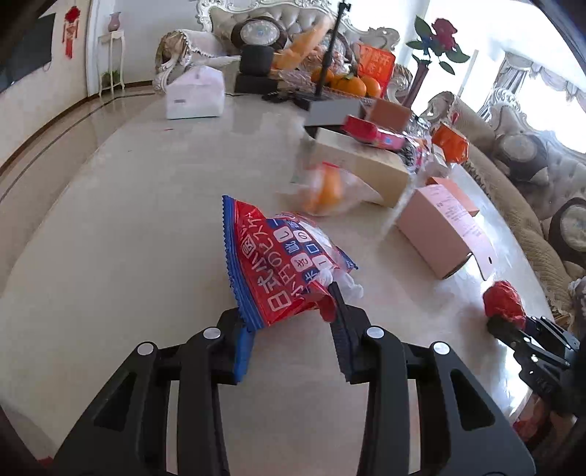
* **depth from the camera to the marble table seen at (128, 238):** 13.4 cm
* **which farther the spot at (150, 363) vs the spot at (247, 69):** The spot at (247, 69)
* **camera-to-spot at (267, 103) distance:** 39.1 cm
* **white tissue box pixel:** (193, 91)
